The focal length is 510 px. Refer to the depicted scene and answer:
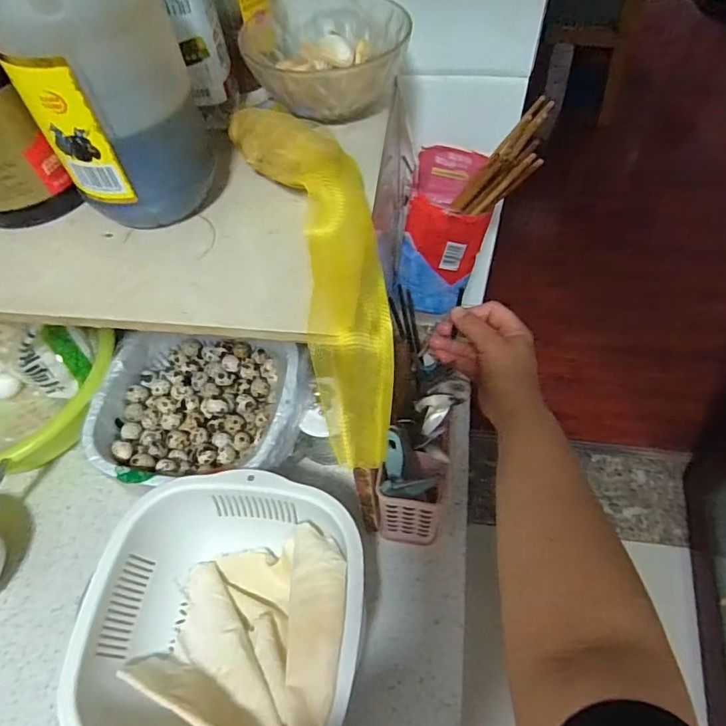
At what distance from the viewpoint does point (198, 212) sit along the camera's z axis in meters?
0.330

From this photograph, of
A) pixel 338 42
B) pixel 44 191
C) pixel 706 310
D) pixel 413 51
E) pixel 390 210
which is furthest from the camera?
pixel 706 310

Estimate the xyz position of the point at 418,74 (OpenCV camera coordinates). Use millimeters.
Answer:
(48, -252, 442)

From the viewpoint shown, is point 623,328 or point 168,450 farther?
point 623,328

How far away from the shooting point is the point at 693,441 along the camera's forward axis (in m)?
1.435

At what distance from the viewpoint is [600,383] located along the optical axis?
1.568m

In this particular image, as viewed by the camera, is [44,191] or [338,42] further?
[338,42]

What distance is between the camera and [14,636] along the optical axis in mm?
570

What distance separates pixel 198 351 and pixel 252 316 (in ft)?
1.523

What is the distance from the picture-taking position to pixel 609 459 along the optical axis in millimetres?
1458

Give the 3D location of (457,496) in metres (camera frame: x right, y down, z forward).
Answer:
(0.118, 0.168, 0.634)

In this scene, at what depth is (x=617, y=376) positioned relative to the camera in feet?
5.077

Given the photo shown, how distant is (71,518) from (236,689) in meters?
0.328

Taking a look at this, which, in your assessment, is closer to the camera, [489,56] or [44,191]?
[44,191]

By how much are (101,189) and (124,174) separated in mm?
20

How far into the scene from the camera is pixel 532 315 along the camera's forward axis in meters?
1.793

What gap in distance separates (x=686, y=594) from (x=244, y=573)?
1.228m

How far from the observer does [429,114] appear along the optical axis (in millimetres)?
464

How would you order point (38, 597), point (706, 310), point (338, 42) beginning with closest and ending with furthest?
1. point (338, 42)
2. point (38, 597)
3. point (706, 310)

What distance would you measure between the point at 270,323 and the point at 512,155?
0.235 metres

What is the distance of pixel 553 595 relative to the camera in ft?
1.135

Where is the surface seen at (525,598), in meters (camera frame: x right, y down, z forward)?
(0.116, 0.168, 0.362)

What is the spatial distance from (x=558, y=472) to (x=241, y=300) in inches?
10.89
